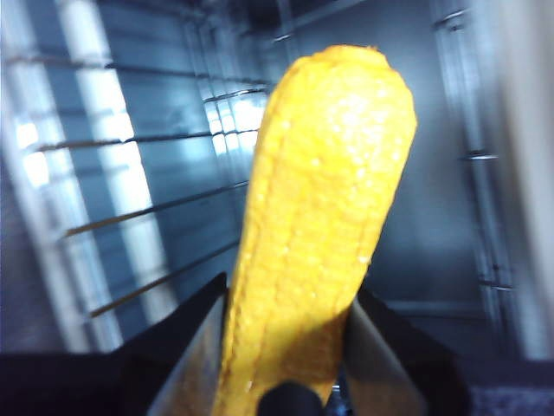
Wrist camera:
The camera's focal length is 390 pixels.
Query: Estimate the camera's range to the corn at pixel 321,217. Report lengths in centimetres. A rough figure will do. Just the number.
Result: 10
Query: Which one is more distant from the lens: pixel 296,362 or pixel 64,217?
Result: pixel 64,217
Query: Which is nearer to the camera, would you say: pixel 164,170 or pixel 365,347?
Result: pixel 365,347
